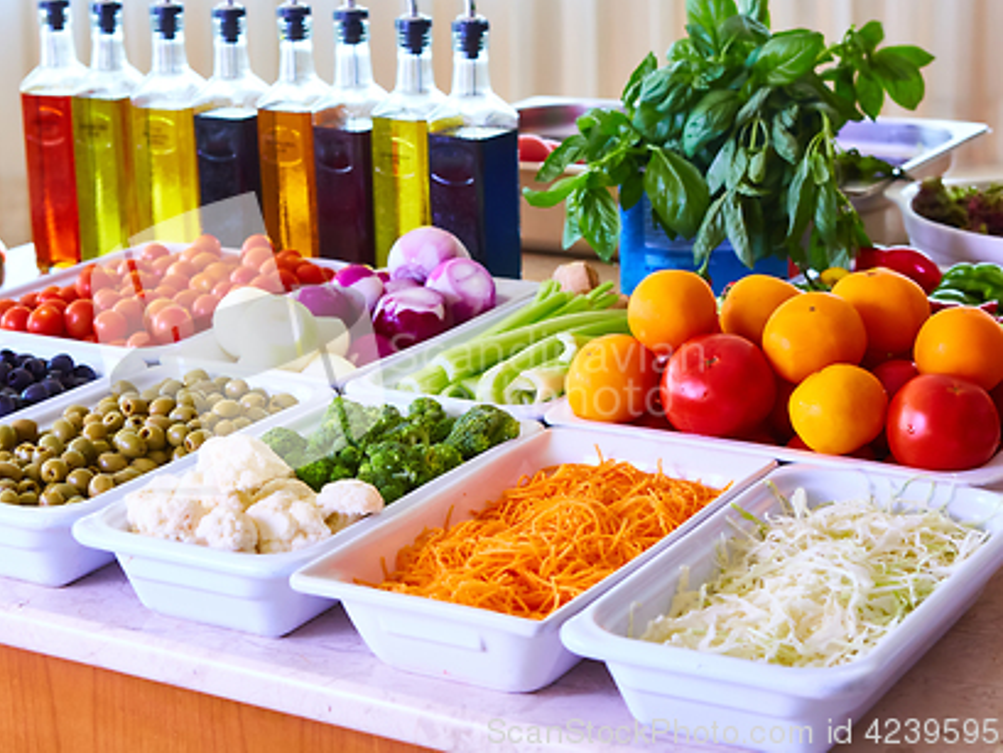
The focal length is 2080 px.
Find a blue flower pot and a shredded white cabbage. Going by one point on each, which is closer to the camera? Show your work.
Blue flower pot: pixel (678, 253), depth: about 178.1 cm
Shredded white cabbage: pixel (817, 582), depth: about 123.5 cm
Compare the depths: 123.5 < 178.1
Closer: shredded white cabbage
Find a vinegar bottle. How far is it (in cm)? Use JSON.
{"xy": [52, 136], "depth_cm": 199.8}
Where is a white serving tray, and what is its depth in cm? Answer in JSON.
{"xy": [474, 626], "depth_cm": 120.7}
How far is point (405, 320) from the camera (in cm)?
170.8
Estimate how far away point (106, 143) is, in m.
1.99
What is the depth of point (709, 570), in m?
1.29
